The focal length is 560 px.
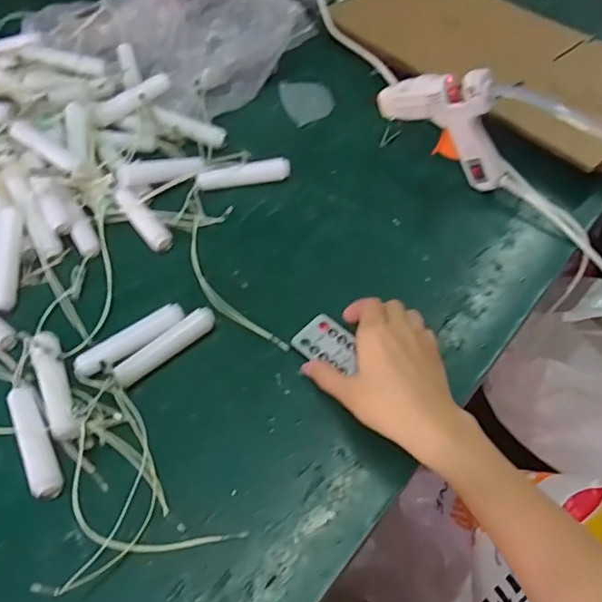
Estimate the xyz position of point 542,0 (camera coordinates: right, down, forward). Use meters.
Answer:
(0.353, -0.435, 0.832)

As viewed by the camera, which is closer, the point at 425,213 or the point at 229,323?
the point at 229,323

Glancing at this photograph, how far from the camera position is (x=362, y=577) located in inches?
31.43

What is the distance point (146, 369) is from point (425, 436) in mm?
217

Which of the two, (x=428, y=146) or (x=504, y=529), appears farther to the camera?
(x=428, y=146)

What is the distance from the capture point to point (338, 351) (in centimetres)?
44.3

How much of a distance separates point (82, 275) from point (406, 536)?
569mm

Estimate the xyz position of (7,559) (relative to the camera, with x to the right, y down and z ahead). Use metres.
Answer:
(-0.194, 0.172, 0.368)

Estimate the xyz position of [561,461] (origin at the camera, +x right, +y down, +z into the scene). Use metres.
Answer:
(0.346, 0.212, 0.710)

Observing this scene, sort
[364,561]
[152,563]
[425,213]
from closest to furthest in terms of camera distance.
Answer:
[152,563] → [425,213] → [364,561]

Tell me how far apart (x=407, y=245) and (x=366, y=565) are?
52.3cm

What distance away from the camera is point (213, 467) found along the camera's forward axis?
0.40 metres

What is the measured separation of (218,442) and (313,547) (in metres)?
0.10

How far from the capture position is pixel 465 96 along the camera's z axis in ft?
1.66

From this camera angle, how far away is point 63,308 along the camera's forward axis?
1.590ft

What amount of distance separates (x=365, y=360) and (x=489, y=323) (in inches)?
5.99

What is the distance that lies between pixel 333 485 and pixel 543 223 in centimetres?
33.7

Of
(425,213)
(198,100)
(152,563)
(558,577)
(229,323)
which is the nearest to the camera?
(558,577)

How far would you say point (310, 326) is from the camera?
18.11 inches

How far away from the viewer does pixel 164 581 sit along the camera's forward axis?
0.35 m

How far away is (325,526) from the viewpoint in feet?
1.20

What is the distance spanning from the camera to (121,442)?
1.322 ft
